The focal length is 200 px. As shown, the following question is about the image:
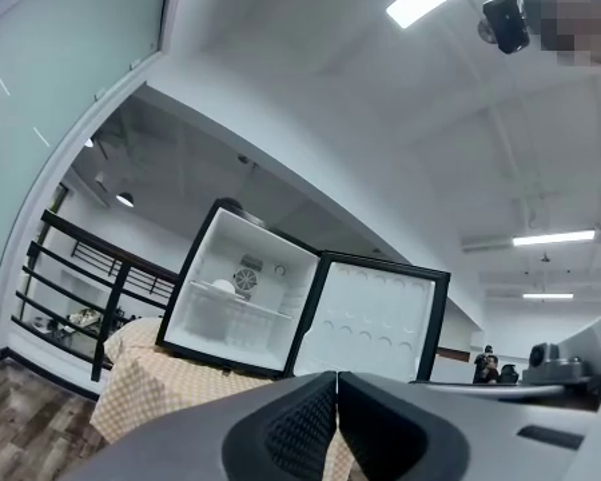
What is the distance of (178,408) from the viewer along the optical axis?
0.300 meters

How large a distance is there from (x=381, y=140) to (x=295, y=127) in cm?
130.2

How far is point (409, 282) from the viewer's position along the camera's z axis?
52.4cm

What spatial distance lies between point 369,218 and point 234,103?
5.681 feet

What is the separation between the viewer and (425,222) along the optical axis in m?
2.873

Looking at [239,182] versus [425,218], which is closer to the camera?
[425,218]

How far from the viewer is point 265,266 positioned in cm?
83.4

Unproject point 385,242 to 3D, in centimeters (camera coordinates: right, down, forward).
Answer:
(100.8, 0.4, 228.5)

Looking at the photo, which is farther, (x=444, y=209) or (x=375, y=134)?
(x=444, y=209)

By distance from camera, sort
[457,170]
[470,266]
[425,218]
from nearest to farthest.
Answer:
[457,170] → [425,218] → [470,266]

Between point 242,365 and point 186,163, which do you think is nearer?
point 242,365

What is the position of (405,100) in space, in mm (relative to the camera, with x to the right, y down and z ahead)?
(1187, -1746, 2067)

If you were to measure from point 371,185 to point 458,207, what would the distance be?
6.382 feet

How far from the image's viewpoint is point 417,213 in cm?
277.5

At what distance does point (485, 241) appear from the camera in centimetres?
309.9

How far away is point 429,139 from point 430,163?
15.55 inches

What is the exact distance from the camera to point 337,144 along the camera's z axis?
216.1 cm

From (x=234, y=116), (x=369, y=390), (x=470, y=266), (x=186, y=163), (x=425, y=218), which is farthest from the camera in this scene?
(x=470, y=266)

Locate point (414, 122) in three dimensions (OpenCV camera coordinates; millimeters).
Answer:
(1389, -1575, 2222)

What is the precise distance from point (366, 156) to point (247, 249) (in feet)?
7.015

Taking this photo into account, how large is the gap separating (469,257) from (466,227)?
91.5 centimetres

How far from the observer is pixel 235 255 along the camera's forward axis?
2.603 ft

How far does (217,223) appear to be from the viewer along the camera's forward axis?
0.639 metres
